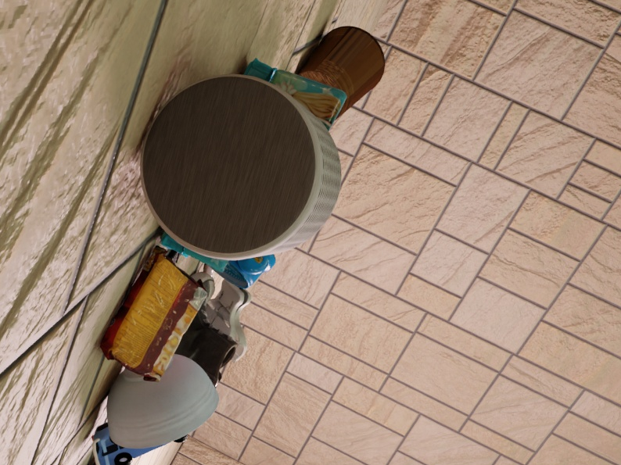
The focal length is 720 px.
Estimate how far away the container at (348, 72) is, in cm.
126.7
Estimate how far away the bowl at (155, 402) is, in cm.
92.5
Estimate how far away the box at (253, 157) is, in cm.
77.6
